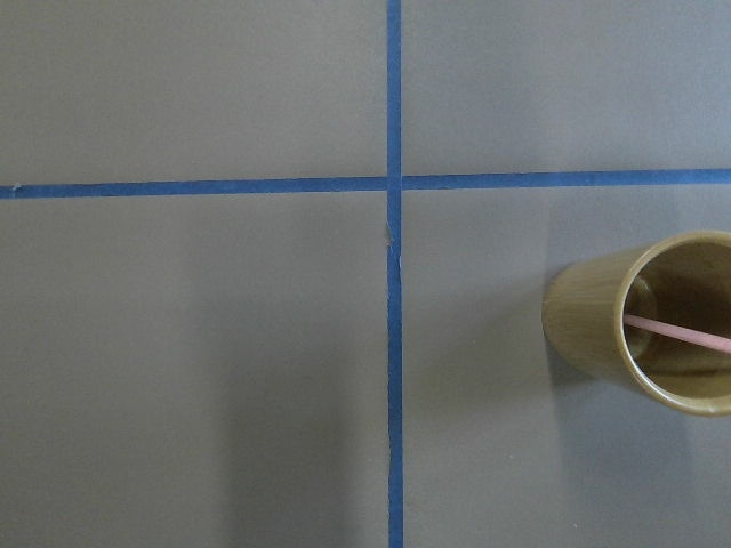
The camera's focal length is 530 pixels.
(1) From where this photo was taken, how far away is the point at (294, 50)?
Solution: 386mm.
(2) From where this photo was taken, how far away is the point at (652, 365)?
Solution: 329mm.
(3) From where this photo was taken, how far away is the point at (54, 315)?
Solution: 391mm.
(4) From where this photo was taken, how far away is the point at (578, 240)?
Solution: 367mm.
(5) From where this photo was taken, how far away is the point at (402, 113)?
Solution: 379mm.
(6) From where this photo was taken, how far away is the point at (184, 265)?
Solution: 385mm.
